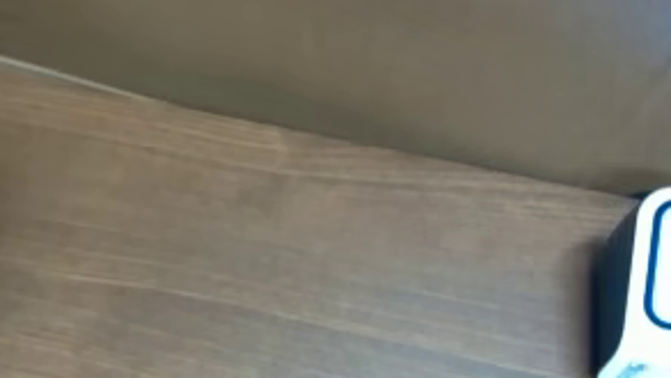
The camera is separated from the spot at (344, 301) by 0.556 meters.
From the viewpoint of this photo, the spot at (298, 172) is 0.612 meters away.
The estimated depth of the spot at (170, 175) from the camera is 0.596 meters.
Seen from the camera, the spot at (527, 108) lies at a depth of 0.585 meters.
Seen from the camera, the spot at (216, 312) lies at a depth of 0.538 meters.
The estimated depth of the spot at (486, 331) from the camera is 0.559 meters.
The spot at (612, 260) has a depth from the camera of 0.557 meters.
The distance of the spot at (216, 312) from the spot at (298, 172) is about 0.139 meters.
